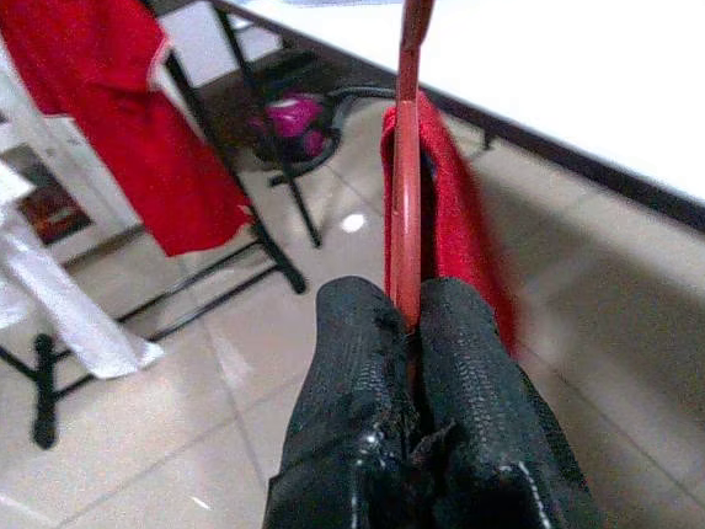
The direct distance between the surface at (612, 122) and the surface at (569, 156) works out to 22 mm.
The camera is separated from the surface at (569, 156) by 210 mm.
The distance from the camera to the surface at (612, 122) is 203 mm.
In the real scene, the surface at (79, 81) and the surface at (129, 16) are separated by 177 mm, point to point.
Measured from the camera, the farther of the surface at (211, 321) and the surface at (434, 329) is the surface at (211, 321).
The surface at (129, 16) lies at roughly 792 mm from the camera.
